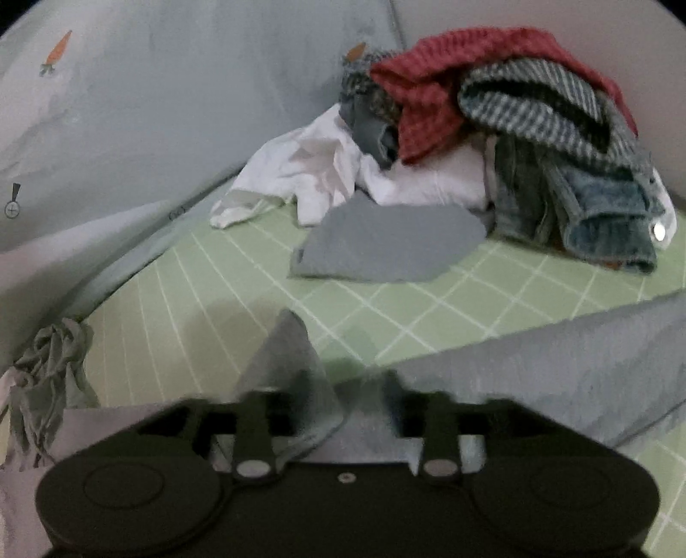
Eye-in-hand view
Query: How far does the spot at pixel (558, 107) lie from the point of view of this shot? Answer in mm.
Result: Roughly 212 mm
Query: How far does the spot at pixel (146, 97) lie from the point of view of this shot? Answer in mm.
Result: Roughly 325 mm
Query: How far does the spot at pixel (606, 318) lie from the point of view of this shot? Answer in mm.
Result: Roughly 186 mm
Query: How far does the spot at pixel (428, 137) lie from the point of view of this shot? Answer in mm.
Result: Roughly 299 mm
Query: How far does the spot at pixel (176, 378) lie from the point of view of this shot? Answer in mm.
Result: Roughly 264 mm
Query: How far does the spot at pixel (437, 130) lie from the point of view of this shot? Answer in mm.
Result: Roughly 288 mm
